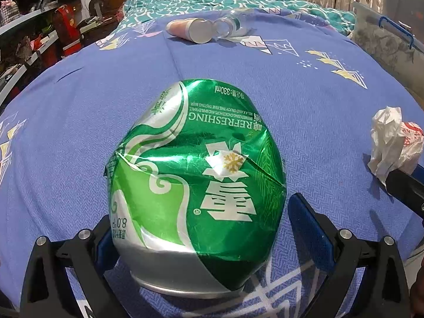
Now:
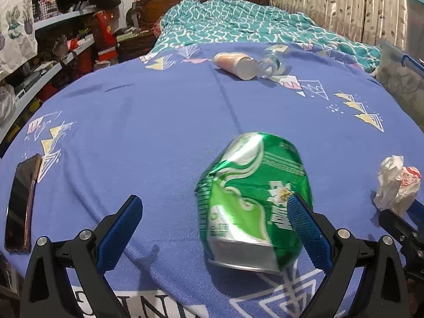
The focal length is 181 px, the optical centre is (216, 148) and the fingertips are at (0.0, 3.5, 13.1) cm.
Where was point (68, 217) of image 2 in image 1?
[16, 222]
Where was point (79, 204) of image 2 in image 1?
[24, 206]
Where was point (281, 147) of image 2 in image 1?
[218, 93]
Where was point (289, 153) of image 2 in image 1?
[233, 99]
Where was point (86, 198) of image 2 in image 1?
[24, 197]
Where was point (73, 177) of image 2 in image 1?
[17, 176]
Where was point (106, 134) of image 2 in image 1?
[49, 123]
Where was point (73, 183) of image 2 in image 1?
[17, 183]
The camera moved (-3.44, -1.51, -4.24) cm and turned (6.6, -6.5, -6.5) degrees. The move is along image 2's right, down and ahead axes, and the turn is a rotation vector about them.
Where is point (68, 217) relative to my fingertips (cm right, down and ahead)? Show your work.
In image 1: (16, 222)
Lens distortion: too large to triangulate
Depth ≈ 13.9 cm
Right of the camera ≈ -16.5 cm
Down from the camera ≈ 7.8 cm
Offset = (right, down, depth) - fingertips = (-16.5, 7.8, 13.9) - (0.0, 3.5, 13.1) = (-16.5, 4.3, 0.8) cm
Between the fingers? no
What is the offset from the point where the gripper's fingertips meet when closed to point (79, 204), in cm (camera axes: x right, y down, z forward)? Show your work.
In image 1: (24, 206)
Lens distortion: too large to triangulate
Depth ≈ 15.1 cm
Right of the camera ≈ -15.2 cm
Down from the camera ≈ 6.3 cm
Offset = (right, down, depth) - fingertips = (-15.2, 6.3, 15.1) - (0.0, 3.5, 13.1) = (-15.2, 2.8, 2.0) cm
Between the fingers? no
